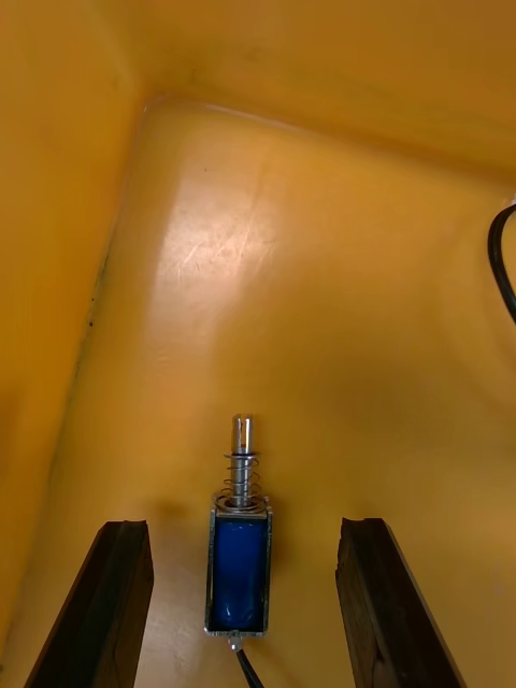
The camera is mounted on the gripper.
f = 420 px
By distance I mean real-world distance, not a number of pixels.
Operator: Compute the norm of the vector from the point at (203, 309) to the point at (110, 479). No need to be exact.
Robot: Around 6 centimeters.
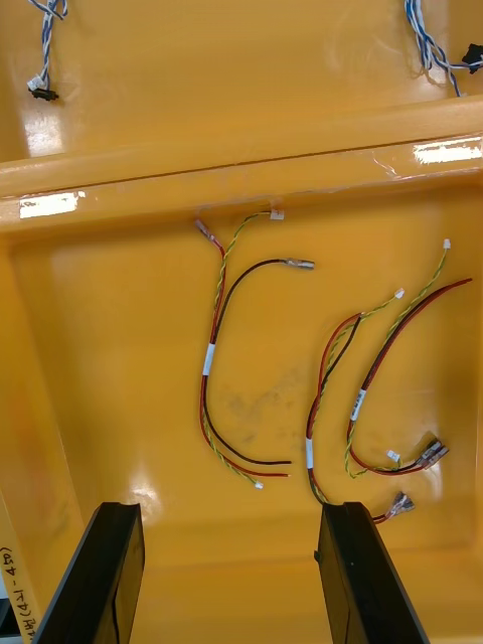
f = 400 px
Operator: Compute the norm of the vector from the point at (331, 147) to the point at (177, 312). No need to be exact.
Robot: Around 14 centimeters.
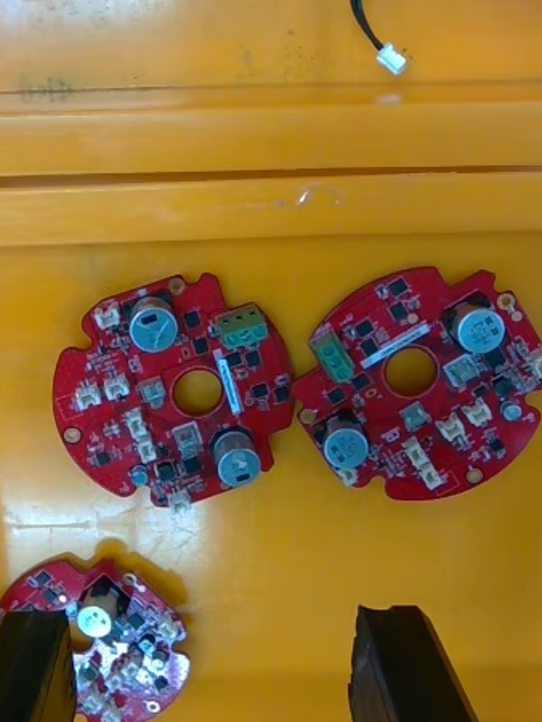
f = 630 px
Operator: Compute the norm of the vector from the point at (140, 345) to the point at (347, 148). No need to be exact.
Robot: Around 10 centimeters.
